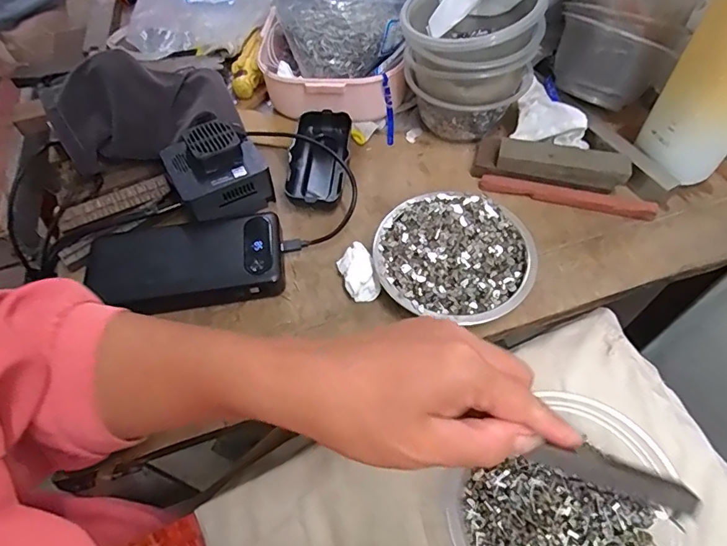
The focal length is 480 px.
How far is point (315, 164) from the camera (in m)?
0.433
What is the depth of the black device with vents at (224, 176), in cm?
42.1
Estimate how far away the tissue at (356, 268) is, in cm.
38.3
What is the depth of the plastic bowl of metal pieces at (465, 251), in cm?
38.1
